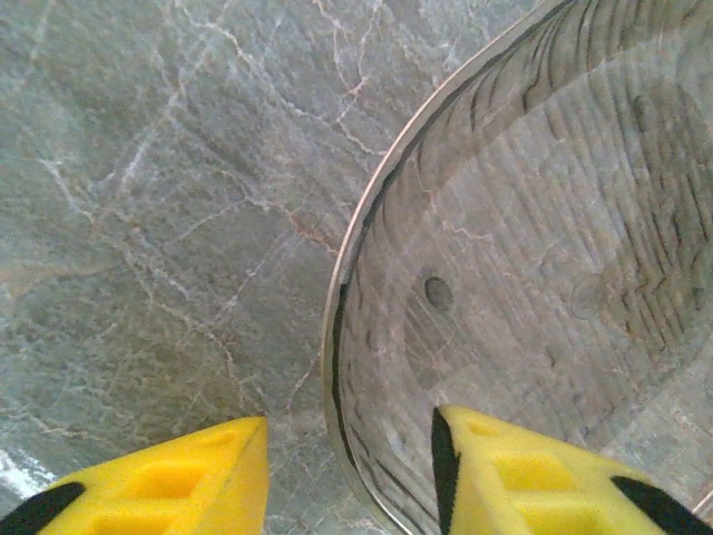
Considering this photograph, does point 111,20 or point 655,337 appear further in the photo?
point 655,337

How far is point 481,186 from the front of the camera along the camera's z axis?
94mm

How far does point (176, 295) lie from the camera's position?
78 mm

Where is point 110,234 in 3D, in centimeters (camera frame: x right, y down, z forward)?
(-4.0, -0.6, 7.2)

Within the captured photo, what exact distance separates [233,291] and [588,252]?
8.7 cm

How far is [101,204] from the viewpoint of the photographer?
0.070m

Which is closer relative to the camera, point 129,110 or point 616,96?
point 129,110

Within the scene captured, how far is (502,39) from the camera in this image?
0.286ft

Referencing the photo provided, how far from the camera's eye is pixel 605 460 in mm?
68

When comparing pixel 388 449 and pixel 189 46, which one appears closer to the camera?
pixel 189 46

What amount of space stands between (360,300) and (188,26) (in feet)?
0.188

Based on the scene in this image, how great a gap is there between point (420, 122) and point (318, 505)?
8.8 centimetres

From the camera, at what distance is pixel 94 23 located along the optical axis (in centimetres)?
6.4

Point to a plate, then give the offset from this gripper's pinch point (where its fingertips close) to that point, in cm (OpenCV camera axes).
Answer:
(535, 256), offset (4.3, -3.7, 1.1)

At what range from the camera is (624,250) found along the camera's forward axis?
11.4 cm

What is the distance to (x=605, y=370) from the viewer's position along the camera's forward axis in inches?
4.89

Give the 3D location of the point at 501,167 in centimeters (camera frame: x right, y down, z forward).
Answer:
(3.3, -2.2, 9.5)
